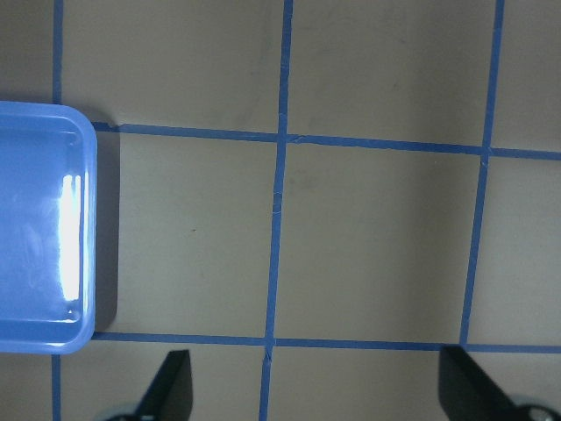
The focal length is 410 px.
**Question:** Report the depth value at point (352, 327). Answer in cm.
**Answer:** 48.8 cm.

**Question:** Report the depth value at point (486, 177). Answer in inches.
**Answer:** 18.8 in.

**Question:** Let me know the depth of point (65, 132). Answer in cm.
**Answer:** 44.1 cm.

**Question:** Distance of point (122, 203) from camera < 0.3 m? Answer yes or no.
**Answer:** No.

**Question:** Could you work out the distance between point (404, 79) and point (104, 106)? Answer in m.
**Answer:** 0.333 m.

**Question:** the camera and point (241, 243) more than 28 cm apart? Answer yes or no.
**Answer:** Yes.

